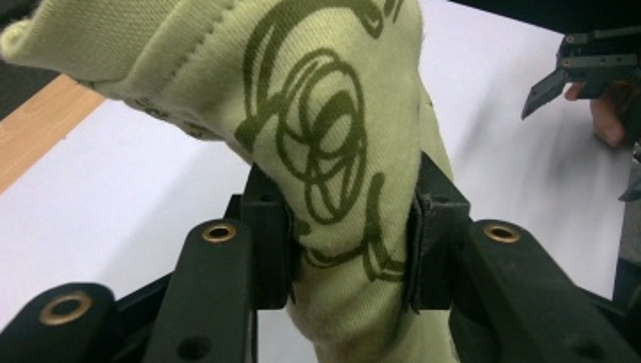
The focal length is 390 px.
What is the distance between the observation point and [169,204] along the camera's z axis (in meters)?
0.343

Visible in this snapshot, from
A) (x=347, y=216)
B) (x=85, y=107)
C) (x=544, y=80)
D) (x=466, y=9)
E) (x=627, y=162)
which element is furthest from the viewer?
(x=466, y=9)

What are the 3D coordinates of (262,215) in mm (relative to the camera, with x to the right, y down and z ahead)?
(-12, 7, 81)

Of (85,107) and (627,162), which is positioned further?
(85,107)

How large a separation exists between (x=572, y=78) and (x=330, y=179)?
1.019ft

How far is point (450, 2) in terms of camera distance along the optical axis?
49.4 centimetres

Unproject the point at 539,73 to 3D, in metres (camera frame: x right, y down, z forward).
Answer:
(0.241, -0.119, 0.430)

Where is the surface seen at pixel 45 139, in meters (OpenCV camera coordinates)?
(-0.285, -0.044, 0.389)

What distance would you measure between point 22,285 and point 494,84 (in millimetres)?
485

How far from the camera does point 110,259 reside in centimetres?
31.5

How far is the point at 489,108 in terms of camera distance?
404mm

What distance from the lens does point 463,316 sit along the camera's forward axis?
0.079m

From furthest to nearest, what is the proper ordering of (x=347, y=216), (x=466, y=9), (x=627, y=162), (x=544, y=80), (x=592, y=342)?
(x=466, y=9), (x=627, y=162), (x=544, y=80), (x=347, y=216), (x=592, y=342)

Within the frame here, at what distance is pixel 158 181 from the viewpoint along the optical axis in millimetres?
356

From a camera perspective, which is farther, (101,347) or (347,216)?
(347,216)

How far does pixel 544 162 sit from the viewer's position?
0.370m

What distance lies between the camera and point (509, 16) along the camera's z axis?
1.633 ft

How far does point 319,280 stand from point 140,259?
0.908 ft

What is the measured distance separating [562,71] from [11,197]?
1.586 ft

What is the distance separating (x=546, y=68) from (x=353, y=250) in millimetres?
452

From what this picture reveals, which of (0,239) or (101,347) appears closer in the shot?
(101,347)

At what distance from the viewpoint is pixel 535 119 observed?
1.302 feet

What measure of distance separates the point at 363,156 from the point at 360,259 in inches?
0.89
